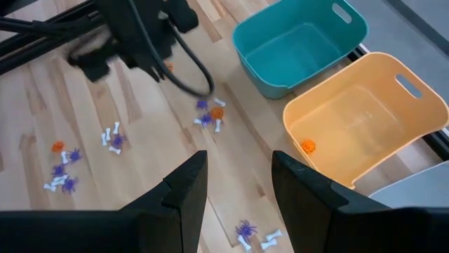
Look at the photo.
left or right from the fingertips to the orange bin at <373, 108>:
right
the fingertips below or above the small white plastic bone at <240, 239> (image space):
above
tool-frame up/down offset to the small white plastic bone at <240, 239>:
0.237 meters down
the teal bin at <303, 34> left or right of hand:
right
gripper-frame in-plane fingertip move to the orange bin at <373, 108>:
0.252 meters right / 0.056 meters down
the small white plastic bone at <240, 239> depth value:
0.355 meters
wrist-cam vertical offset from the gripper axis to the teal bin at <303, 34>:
0.067 meters up
